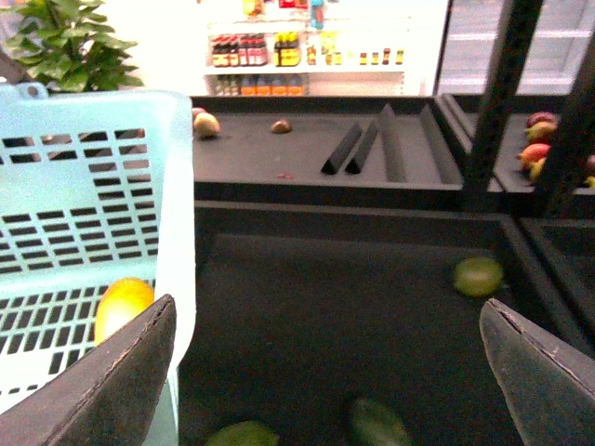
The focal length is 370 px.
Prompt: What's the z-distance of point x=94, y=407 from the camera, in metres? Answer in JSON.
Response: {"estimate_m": 0.066}

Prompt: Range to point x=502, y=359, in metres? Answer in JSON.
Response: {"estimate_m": 0.091}

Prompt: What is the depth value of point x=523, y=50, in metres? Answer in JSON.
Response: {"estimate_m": 0.596}

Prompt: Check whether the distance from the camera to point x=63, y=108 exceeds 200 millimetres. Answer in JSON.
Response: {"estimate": true}

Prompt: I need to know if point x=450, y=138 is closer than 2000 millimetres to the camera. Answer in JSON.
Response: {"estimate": true}

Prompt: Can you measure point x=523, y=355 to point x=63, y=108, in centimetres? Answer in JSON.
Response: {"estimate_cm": 36.1}

